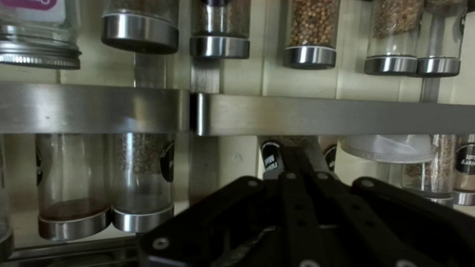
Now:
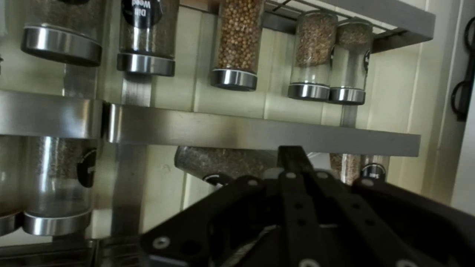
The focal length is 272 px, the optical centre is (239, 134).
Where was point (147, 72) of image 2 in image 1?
[222, 56]
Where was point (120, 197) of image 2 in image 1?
[195, 189]
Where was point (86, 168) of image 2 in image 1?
[168, 162]
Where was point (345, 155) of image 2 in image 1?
[437, 135]
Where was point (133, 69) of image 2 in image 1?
[208, 53]
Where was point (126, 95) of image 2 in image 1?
[195, 82]
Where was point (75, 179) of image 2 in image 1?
[159, 174]
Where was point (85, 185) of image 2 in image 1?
[168, 180]
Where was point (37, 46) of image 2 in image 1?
[118, 35]
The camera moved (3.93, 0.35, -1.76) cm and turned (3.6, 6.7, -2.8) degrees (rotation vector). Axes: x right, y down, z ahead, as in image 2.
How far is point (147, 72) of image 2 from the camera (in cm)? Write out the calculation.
In image 1: (222, 56)
Lens distortion: small
With the camera's turn undone = (222, 56) rotated by (-3.6, -6.7, 2.8) degrees = (194, 72)
Parallax in x = 194 - 147 = 47 px
Pixels from centre = 194 - 239 = -45 px
Depth = (focal length * move right - pixels from centre * move ahead) / parallax = (272 * 3.93 - (-45) * (-1.76)) / 47 = (1068.96 - 79.2) / 47 = 989.76 / 47 = 21.1 cm
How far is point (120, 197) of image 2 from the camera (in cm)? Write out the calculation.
In image 1: (195, 189)
Lens distortion: small
With the camera's turn undone = (195, 189) rotated by (-3.6, -6.7, 2.8) degrees = (157, 206)
Parallax in x = 157 - 120 = 37 px
Pixels from centre = 157 - 239 = -82 px
Depth = (focal length * move right - pixels from centre * move ahead) / parallax = (272 * 3.93 - (-82) * (-1.76)) / 37 = (1068.96 - 144.32) / 37 = 924.64 / 37 = 25.0 cm
